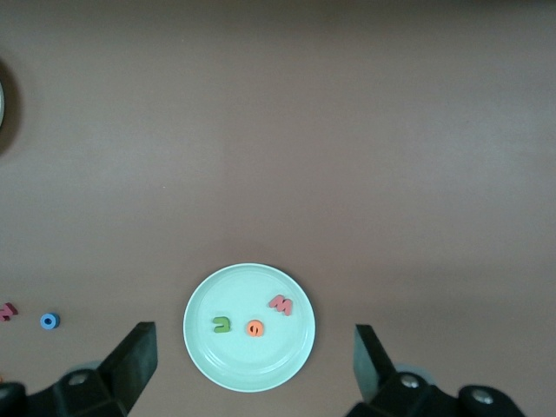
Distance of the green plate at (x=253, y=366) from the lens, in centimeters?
about 52.2 centimeters
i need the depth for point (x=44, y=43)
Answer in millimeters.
about 515 millimeters
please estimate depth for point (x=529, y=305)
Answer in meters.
about 0.519 meters
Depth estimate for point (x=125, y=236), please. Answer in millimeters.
about 525 millimeters
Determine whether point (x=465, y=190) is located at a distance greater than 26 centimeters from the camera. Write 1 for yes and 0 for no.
1
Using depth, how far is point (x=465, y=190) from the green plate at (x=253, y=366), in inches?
about 16.8 inches
